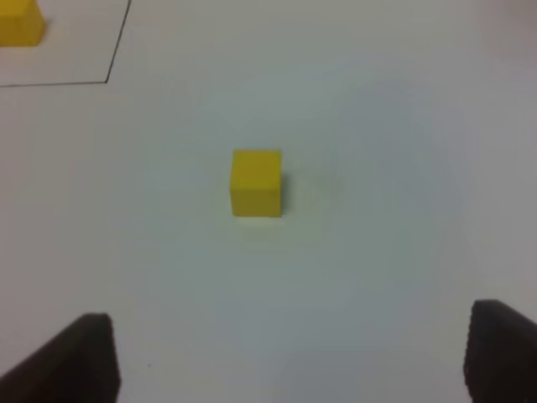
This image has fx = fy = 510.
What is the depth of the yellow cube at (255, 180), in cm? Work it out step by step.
Actual size ≈ 5.3 cm
Edges: (255, 149), (255, 216)
Apparent size = 216 - 149 = 67 px
Distance = focal length * actual size / apparent size = 510 * 5.3 / 67 = 40.3 cm
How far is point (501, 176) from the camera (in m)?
0.438
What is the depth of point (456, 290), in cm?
37.2
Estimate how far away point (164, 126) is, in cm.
47.8
